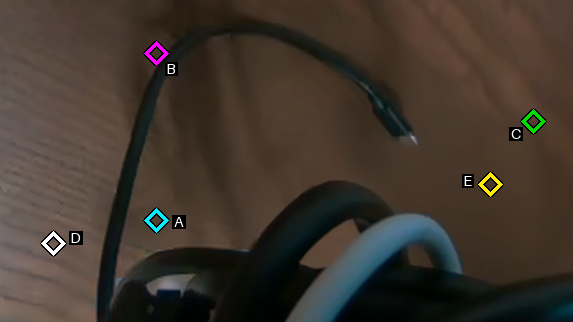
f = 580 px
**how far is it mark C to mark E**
about 4.2cm

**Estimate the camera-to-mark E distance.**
about 33.4cm

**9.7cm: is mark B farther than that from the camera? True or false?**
true

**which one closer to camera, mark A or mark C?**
mark A

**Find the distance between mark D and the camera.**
about 21.6cm

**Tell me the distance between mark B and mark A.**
about 6.9cm

